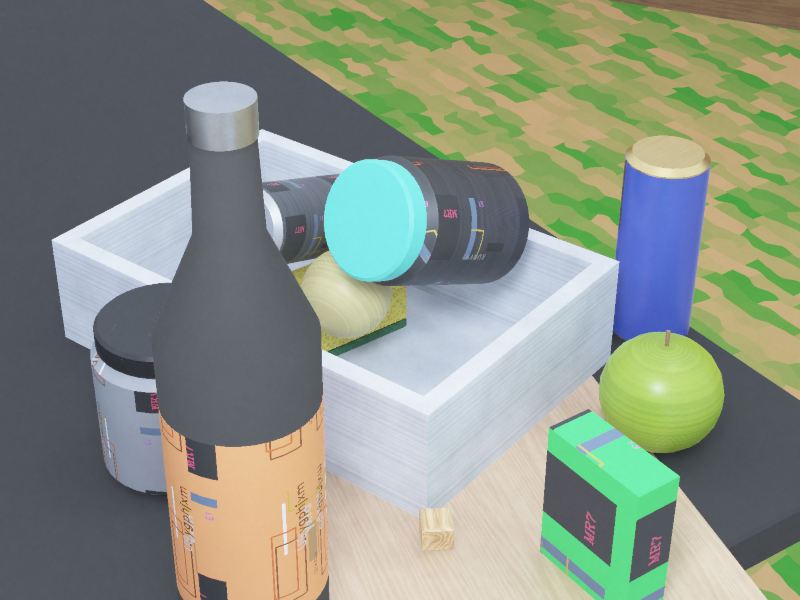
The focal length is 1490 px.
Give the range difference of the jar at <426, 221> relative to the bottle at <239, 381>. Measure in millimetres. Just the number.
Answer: 217
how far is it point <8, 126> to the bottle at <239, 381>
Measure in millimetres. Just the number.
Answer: 695
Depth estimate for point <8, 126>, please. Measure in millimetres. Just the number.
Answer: 1257
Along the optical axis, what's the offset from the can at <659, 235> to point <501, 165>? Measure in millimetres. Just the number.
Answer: 2224
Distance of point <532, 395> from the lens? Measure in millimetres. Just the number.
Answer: 898
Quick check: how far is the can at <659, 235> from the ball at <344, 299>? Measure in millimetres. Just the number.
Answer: 202
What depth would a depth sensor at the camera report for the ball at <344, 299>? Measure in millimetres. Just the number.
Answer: 904
